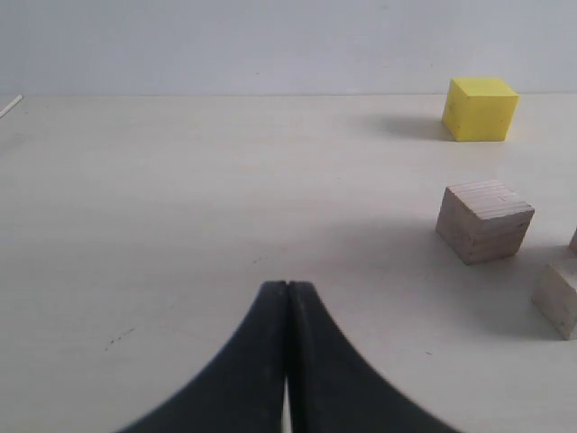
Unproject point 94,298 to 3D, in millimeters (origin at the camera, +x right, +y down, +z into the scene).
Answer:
(-149, 79, 346)

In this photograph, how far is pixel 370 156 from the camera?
0.521m

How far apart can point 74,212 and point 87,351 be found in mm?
170

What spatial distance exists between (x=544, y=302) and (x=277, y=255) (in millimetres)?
208

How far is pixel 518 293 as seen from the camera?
35.1cm

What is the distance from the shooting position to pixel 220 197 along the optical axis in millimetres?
455

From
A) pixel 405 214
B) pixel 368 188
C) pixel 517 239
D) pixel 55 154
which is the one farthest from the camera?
pixel 55 154

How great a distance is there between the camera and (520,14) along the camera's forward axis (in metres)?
0.606

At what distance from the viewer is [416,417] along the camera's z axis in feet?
0.204

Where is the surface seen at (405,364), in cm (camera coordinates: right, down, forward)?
(7.9, 11.3, 29.9)

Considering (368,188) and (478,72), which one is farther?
(478,72)

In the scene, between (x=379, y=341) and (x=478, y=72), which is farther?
(x=478, y=72)

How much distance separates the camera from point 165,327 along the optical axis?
1.059ft

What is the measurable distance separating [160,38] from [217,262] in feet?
1.234

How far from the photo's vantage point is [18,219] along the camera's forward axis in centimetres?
42.4

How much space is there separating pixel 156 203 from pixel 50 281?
120 mm

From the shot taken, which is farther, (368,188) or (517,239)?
(368,188)

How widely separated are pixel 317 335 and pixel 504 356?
272mm

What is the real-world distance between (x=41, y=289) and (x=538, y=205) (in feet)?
1.503

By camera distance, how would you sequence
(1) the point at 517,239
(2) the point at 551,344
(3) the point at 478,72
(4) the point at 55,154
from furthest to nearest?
(3) the point at 478,72
(4) the point at 55,154
(1) the point at 517,239
(2) the point at 551,344

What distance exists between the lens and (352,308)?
338 mm

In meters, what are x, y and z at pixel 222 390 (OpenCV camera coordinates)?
(-0.010, 0.030, 0.069)

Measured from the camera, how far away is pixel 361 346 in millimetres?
310
